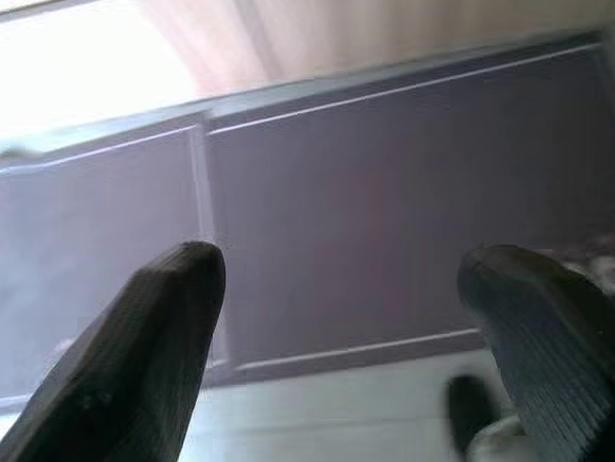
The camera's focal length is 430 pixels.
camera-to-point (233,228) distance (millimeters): 684
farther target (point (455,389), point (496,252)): point (455,389)
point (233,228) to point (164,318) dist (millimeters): 626
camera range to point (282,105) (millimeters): 713
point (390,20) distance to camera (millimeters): 563
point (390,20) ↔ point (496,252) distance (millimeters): 560
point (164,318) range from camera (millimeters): 66
